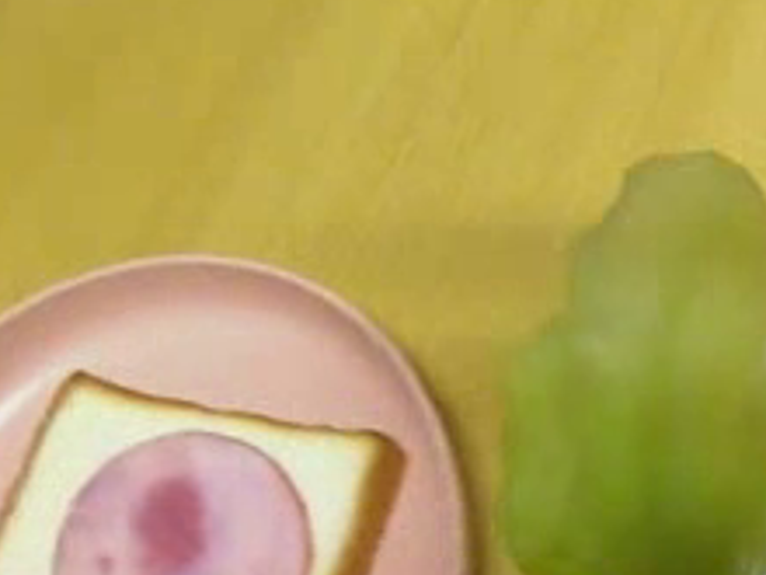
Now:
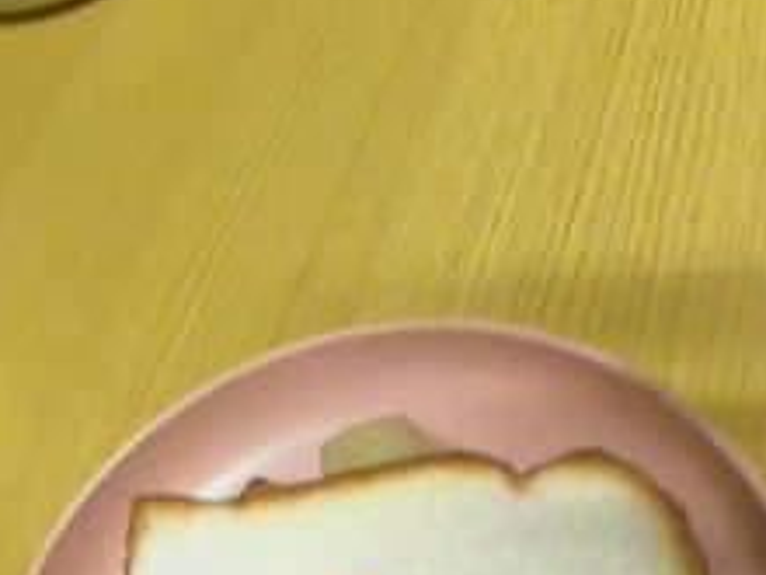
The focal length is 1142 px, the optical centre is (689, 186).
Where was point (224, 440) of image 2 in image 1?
[51, 353]
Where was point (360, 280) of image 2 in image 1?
[193, 224]
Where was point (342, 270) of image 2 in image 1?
[181, 214]
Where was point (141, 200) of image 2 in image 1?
[35, 138]
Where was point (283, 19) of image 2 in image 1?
out of view
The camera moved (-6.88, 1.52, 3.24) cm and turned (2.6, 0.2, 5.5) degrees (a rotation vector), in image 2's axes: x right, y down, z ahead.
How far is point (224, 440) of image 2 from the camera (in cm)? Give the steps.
Match in image 1: (51, 353)
Lens distortion: too large to triangulate
Estimated depth ≈ 27.2 cm
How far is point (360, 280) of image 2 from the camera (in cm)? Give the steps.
Match in image 1: (193, 224)
Lens distortion: too large to triangulate
Estimated depth ≈ 33.0 cm
